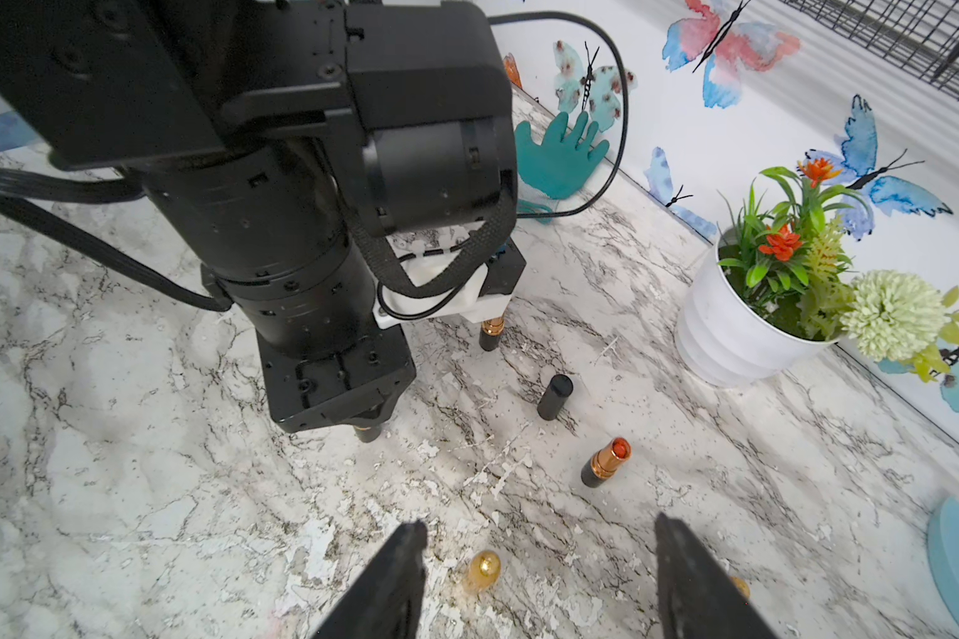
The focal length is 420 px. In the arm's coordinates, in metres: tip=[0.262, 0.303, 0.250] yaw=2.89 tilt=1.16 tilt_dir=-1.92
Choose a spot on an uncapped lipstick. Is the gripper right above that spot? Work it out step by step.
Uncapped lipstick: pixel (606, 462)
Going straight down, the gripper lands at: (448, 629)
Offset right in the image ≈ 0.098 m
Offset up in the image ≈ 0.093 m
Image right, in the arm's axes = (cos(yaw), sin(yaw)) = (cos(2.89), sin(2.89)) = (-0.969, 0.249)
Image up, in the arm's axes = (-sin(yaw), cos(yaw)) = (-0.249, -0.969)
Move = offset right × image right + offset up × image up = 0.098 × (-0.969, 0.249) + 0.093 × (-0.249, -0.969) = (-0.118, -0.066) m
Target = tip + move = (0.262, 0.303) + (-0.118, -0.066) = (0.144, 0.237) m
Length of the move = √((-0.118)² + (-0.066)²) = 0.135 m
Lined up (within 0.02 m)? 0.135 ≥ 0.02, so no
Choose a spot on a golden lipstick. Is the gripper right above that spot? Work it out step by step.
Golden lipstick: pixel (484, 572)
Going straight down, the gripper lands at: (448, 629)
Offset right in the image ≈ 0.012 m
Offset up in the image ≈ 0.021 m
Image right, in the arm's axes = (cos(yaw), sin(yaw)) = (cos(2.89), sin(2.89)) = (-0.969, 0.249)
Image up, in the arm's axes = (-sin(yaw), cos(yaw)) = (-0.249, -0.969)
Move = offset right × image right + offset up × image up = 0.012 × (-0.969, 0.249) + 0.021 × (-0.249, -0.969) = (-0.017, -0.017) m
Target = tip + move = (0.262, 0.303) + (-0.017, -0.017) = (0.245, 0.286) m
Length of the move = √((-0.017)² + (-0.017)²) = 0.024 m
Lined up (within 0.02 m)? 0.024 ≥ 0.02, so no
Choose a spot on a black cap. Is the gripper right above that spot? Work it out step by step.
Black cap: pixel (555, 397)
Going straight down, the gripper lands at: (448, 629)
Offset right in the image ≈ 0.065 m
Offset up in the image ≈ 0.143 m
Image right, in the arm's axes = (cos(yaw), sin(yaw)) = (cos(2.89), sin(2.89)) = (-0.969, 0.249)
Image up, in the arm's axes = (-sin(yaw), cos(yaw)) = (-0.249, -0.969)
Move = offset right × image right + offset up × image up = 0.065 × (-0.969, 0.249) + 0.143 × (-0.249, -0.969) = (-0.099, -0.122) m
Target = tip + move = (0.262, 0.303) + (-0.099, -0.122) = (0.163, 0.181) m
Length of the move = √((-0.099)² + (-0.122)²) = 0.157 m
Lined up (within 0.02 m)? 0.157 ≥ 0.02, so no
